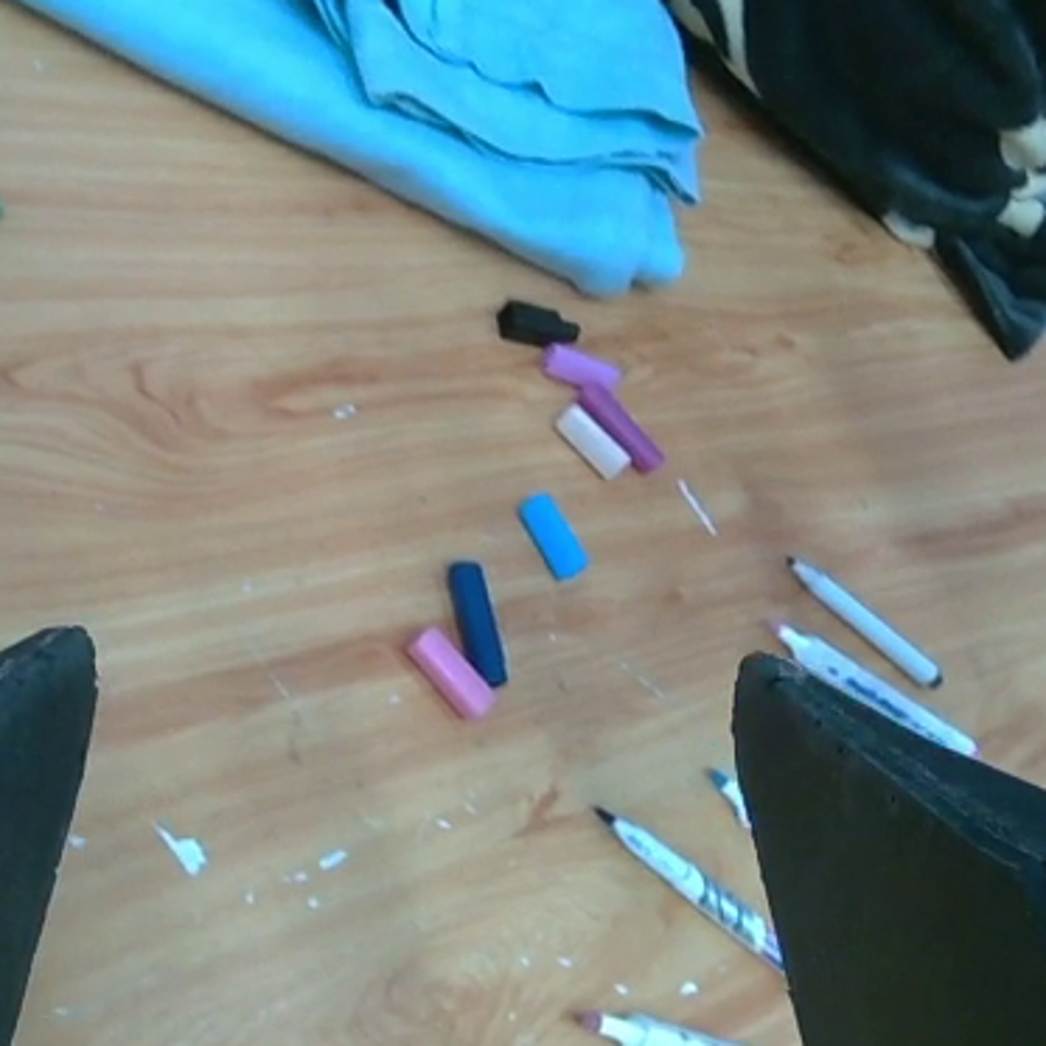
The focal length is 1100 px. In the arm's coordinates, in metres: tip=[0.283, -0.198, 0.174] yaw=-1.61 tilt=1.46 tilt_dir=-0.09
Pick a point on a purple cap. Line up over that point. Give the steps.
Purple cap: at (595, 399)
Spot straight below the gripper: (121, 923)
Offset right in the image ≈ 0.147 m
Offset up in the image ≈ 0.215 m
Image right, in the arm's axes = (cos(yaw), sin(yaw)) = (cos(-1.61), sin(-1.61)) = (-0.039, -0.999)
Image up, in the arm's axes = (-sin(yaw), cos(yaw)) = (0.999, -0.039)
Move = offset right × image right + offset up × image up = 0.147 × (-0.039, -0.999) + 0.215 × (0.999, -0.039) = (0.209, -0.155) m
New position = tip + move = (0.283, -0.198) + (0.209, -0.155) = (0.492, -0.353) m
Distance to move = √(0.209² + (-0.155)²) = 0.260 m
Lined up already (within 0.02 m)? 0.260 ≥ 0.02, so no
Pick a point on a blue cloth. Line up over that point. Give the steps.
Blue cloth: at (413, 18)
Spot straight below the gripper: (121, 923)
Offset right in the image ≈ 0.046 m
Offset up in the image ≈ 0.350 m
Image right, in the arm's axes = (cos(yaw), sin(yaw)) = (cos(-1.61), sin(-1.61)) = (-0.039, -0.999)
Image up, in the arm's axes = (-sin(yaw), cos(yaw)) = (0.999, -0.039)
Move = offset right × image right + offset up × image up = 0.046 × (-0.039, -0.999) + 0.350 × (0.999, -0.039) = (0.348, -0.060) m
New position = tip + move = (0.283, -0.198) + (0.348, -0.060) = (0.631, -0.258) m
Distance to move = √(0.348² + (-0.060)²) = 0.353 m
Lined up already (within 0.02 m)? 0.353 ≥ 0.02, so no
